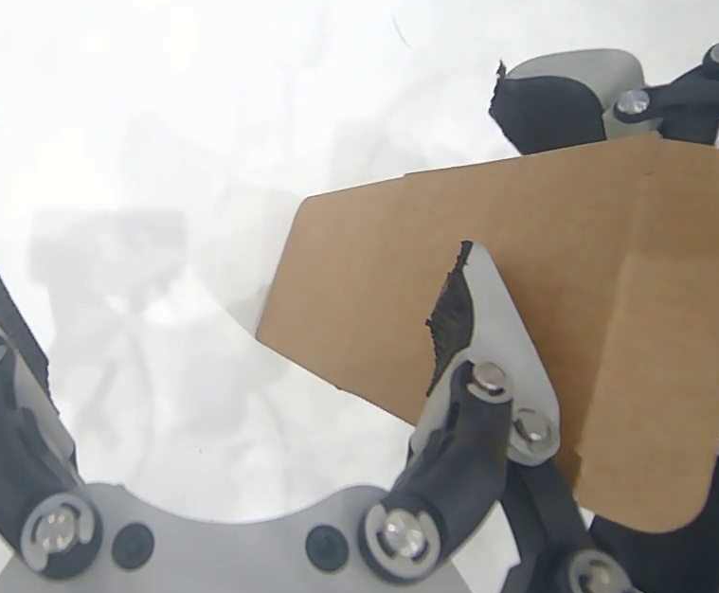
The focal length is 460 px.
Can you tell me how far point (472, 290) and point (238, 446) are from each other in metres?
0.169

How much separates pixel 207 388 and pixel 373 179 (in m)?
0.147

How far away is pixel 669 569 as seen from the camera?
0.653 meters

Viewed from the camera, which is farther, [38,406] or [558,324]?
[558,324]

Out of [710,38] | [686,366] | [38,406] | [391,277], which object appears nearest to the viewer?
[38,406]

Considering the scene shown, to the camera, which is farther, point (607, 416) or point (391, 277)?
point (391, 277)

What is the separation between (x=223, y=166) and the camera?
218 mm

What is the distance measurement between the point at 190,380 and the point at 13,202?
11.9 cm

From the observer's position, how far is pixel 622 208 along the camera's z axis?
111mm

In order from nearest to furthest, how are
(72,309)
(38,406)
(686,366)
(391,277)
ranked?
1. (38,406)
2. (686,366)
3. (391,277)
4. (72,309)

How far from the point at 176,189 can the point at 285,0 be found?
0.413 feet

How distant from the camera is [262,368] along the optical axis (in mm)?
238

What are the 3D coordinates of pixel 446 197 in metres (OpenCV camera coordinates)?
(0.028, -0.032, 0.157)

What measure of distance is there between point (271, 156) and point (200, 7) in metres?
0.088

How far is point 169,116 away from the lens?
0.202 metres

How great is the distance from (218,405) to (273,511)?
0.211 ft

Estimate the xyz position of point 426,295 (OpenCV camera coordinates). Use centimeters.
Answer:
(2.0, -0.1, 14.8)

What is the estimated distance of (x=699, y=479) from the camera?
4.00 inches

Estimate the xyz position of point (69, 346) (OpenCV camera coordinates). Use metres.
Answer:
(-0.130, 0.025, 0.187)

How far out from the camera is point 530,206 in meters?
0.131

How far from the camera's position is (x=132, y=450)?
0.676 ft

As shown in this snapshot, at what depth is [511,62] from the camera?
31.8 centimetres

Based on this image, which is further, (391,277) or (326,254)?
(326,254)
